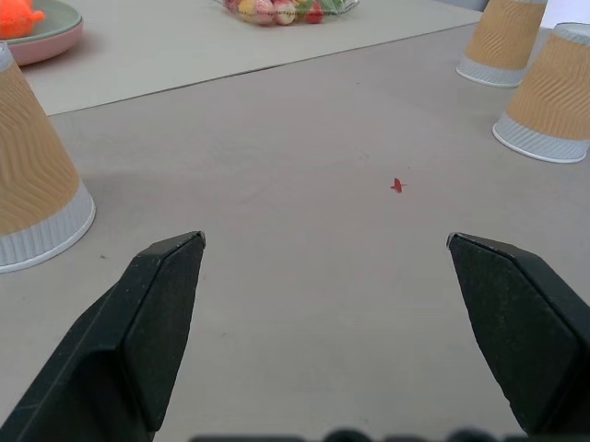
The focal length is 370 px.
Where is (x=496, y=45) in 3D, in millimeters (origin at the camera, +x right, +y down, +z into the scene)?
(210, -185, 377)

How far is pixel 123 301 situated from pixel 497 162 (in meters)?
0.29

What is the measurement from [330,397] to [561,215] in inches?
7.69

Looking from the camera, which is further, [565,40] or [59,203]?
[565,40]

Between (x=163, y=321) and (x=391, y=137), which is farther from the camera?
(x=391, y=137)

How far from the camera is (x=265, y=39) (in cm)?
46.7

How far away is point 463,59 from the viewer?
1.348 ft

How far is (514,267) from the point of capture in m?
0.07

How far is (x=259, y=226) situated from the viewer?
20.9cm

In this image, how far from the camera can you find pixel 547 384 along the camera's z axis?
0.06 metres

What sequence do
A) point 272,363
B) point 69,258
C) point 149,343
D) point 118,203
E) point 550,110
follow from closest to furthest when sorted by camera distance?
point 149,343, point 272,363, point 69,258, point 118,203, point 550,110

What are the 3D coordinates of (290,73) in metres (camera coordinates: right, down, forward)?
(-0.004, -0.158, 0.386)

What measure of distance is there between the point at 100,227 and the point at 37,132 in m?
0.06

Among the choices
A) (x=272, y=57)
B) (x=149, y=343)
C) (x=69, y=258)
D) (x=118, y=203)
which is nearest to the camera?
(x=149, y=343)

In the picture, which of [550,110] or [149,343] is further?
[550,110]

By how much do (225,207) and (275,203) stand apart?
0.03 metres

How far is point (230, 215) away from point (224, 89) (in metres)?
0.18

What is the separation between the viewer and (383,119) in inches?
12.56

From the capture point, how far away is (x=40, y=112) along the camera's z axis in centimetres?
16.8

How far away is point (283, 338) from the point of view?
155mm

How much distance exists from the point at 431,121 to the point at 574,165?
0.376 feet

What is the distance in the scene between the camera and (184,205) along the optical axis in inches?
8.61

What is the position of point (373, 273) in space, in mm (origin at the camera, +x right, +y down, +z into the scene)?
(40, 26, 186)
